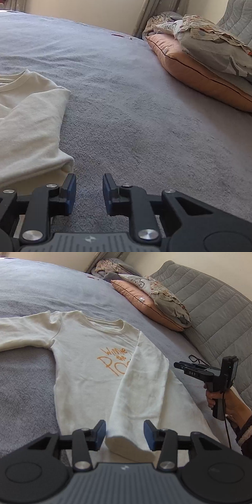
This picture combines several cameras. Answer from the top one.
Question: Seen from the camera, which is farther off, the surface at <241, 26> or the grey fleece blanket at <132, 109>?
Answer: The surface at <241, 26>, by depth.

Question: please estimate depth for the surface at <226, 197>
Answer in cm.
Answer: It's about 21.6 cm away.

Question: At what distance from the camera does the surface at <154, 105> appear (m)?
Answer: I'd estimate 0.364 m.

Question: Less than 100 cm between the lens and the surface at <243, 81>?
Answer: yes

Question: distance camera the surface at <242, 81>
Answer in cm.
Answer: 51.8 cm or so.

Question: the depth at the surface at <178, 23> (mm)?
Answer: It's about 648 mm away.

